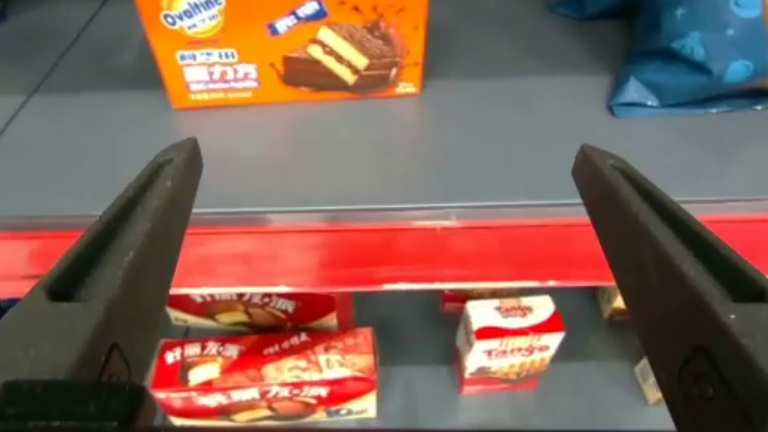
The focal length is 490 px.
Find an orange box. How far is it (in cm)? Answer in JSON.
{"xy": [285, 17], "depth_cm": 28.5}
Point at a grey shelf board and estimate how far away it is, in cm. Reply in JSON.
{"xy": [463, 146], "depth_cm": 29.2}
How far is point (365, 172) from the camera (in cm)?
27.9
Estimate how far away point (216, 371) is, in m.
0.492
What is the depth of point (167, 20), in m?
0.284
